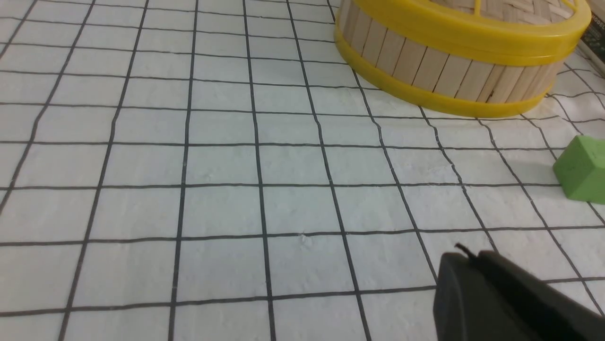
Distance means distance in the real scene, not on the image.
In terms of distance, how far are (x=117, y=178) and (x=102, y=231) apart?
4.1 centimetres

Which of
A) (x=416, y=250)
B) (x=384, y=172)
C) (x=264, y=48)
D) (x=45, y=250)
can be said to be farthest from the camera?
(x=264, y=48)

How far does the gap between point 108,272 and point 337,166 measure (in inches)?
6.31

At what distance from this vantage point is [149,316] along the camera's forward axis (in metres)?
0.208

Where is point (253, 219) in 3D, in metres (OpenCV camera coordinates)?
(-0.031, 0.026, 0.259)

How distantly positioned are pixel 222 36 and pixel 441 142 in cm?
22.4

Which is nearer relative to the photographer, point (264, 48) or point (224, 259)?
point (224, 259)

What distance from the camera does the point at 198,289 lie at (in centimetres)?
22.1

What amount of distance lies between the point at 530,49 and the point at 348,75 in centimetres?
14.8

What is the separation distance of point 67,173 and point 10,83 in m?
0.109

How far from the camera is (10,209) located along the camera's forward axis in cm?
23.8

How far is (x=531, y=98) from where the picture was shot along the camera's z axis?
0.380 meters

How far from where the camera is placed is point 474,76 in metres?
0.348

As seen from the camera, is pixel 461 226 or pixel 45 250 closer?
pixel 45 250

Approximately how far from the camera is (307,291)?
0.230 metres

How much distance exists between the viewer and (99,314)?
205 mm

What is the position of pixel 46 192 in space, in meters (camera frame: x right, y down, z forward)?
(-0.151, 0.009, 0.250)

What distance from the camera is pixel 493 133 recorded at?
362 millimetres

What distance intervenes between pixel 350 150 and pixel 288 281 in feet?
0.402

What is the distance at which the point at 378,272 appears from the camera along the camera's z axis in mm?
246

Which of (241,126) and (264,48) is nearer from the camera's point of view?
(241,126)

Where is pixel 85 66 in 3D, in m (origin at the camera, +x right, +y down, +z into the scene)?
(-0.174, -0.087, 0.341)

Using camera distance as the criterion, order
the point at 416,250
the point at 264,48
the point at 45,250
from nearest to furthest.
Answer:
the point at 45,250
the point at 416,250
the point at 264,48
